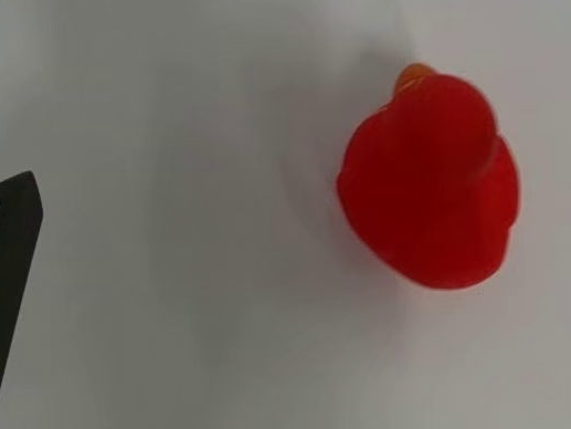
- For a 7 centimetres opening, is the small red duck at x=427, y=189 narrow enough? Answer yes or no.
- yes
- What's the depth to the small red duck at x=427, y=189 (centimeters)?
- about 16 centimetres
